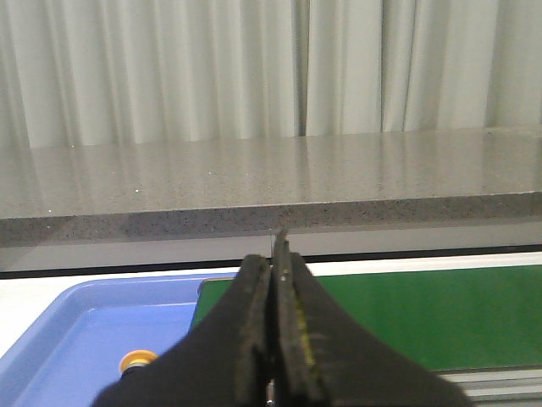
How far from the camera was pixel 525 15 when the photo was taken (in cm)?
117.8

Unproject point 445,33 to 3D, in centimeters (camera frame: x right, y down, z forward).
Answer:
(49.4, -43.1, 119.4)

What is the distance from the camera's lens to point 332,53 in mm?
1203

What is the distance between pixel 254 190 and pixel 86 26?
78.3cm

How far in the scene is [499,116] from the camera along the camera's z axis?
1.265 meters

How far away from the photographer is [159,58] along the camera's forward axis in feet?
3.903

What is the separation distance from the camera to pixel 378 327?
363mm

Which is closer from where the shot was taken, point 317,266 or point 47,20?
point 317,266

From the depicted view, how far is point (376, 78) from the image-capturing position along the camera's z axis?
47.55 inches

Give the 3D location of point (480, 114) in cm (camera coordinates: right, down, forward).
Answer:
(62.5, -20.9, 125.3)

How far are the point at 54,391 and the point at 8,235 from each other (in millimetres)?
309

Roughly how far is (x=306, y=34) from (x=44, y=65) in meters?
0.733

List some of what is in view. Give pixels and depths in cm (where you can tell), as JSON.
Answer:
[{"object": "button", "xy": [136, 362]}, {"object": "blue tray", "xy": [77, 331], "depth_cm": 48.1}, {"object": "green conveyor belt", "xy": [440, 315], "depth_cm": 37.6}]

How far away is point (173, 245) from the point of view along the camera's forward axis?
0.623 metres

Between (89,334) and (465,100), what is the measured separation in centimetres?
117.8

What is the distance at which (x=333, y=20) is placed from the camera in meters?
1.173

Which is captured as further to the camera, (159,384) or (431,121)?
(431,121)

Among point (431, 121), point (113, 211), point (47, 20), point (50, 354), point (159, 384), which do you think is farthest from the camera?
point (431, 121)
